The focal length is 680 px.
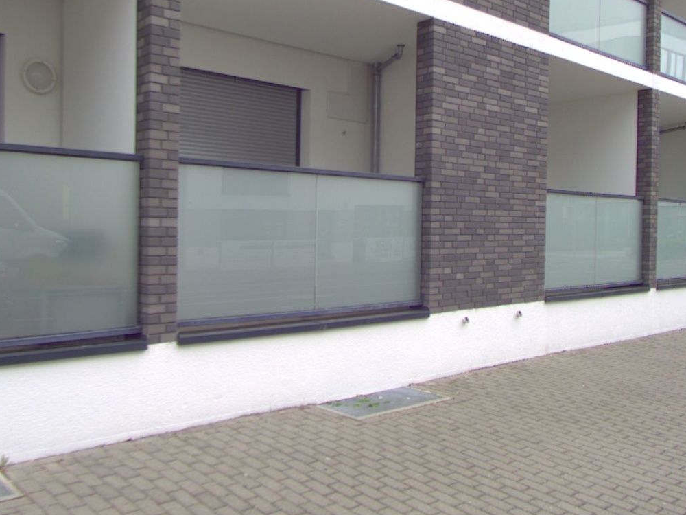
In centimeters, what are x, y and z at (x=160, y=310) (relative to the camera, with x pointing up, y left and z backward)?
(-34, 123, -454)

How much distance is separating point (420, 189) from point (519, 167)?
1.49 m

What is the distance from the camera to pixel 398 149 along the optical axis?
799 centimetres

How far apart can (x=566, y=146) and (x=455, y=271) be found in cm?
483

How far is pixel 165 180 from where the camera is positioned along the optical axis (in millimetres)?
4541

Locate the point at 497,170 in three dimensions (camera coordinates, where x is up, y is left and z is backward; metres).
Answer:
(0.86, -1.59, -7.07)

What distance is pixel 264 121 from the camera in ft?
24.2

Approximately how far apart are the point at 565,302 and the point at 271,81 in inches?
165

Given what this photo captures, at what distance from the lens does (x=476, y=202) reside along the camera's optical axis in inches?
269

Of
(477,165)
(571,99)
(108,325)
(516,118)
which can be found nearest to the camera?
(108,325)

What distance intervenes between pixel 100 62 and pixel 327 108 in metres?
3.15

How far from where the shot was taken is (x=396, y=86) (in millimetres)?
7956

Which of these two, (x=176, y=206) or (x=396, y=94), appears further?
(x=396, y=94)

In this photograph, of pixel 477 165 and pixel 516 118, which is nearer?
pixel 477 165

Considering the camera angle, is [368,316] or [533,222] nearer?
[368,316]

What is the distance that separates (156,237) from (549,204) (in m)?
4.76

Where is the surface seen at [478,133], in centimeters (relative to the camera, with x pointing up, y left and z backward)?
(118, -134, -677)

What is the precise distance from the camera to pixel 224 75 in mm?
7021

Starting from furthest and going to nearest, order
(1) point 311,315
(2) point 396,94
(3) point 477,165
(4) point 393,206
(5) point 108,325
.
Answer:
(2) point 396,94 → (3) point 477,165 → (4) point 393,206 → (1) point 311,315 → (5) point 108,325

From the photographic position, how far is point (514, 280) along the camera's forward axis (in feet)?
24.0

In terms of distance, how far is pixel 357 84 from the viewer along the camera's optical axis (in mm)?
8006

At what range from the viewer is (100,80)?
5.13 metres

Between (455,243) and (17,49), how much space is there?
425 cm
